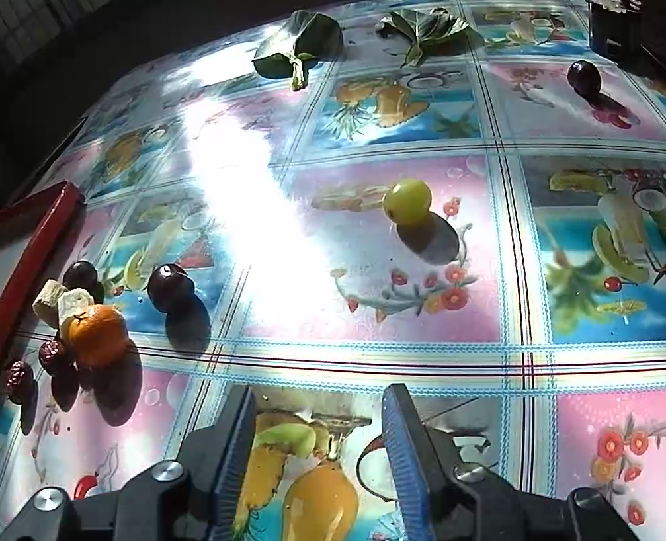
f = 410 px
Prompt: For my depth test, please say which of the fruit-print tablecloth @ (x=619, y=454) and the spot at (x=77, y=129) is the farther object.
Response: spot at (x=77, y=129)

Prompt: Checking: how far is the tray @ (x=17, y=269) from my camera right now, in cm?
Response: 25.8

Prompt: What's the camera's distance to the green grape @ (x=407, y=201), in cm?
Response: 19.8

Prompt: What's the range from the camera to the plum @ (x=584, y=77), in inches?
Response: 9.4

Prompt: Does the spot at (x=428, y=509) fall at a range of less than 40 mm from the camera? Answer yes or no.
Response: no

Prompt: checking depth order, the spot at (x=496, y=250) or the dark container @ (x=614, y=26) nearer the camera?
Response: spot at (x=496, y=250)

